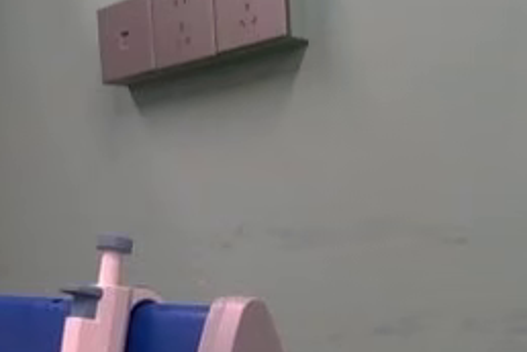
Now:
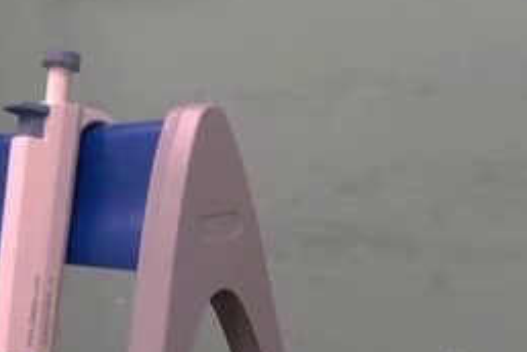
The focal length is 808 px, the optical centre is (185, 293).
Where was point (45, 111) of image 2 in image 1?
[98, 294]
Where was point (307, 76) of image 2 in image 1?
[345, 220]
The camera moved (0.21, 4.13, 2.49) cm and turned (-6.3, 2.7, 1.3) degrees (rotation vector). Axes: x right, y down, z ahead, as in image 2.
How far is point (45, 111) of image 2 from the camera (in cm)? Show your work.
In image 1: (98, 294)
Lens distortion: small
Corrected for the turn = (98, 294) rotated by (6.3, -2.7, -1.3) degrees = (58, 207)
Shift in y = 207 − 111 = 96 px
Pixels from centre = 207 − 293 = -86 px
Depth = (focal length × move down − pixels from centre × move ahead) / shift = (808 × 4.13 − (-86) × 2.49) / 96 = (3337.04 − (-214.14)) / 96 = 3551.18 / 96 = 37.0 cm
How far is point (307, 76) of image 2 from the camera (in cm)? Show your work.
In image 1: (345, 220)
Lens distortion: small
Corrected for the turn = (345, 220) rotated by (6.3, -2.7, -1.3) degrees = (305, 127)
Shift in y = 127 − 76 = 51 px
Pixels from centre = 127 − 293 = -166 px
Depth = (focal length × move down − pixels from centre × move ahead) / shift = (808 × 4.13 − (-166) × 2.49) / 51 = (3337.04 − (-413.34)) / 51 = 3750.38 / 51 = 73.5 cm
